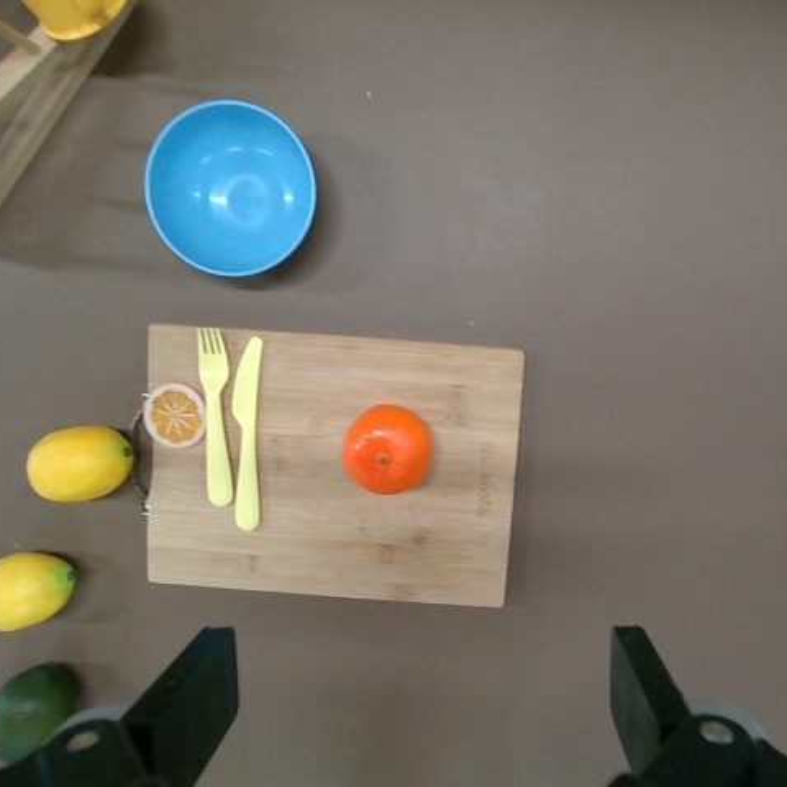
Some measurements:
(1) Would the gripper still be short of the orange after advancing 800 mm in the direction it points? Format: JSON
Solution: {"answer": false}
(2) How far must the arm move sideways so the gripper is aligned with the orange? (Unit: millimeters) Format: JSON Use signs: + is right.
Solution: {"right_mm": -54}
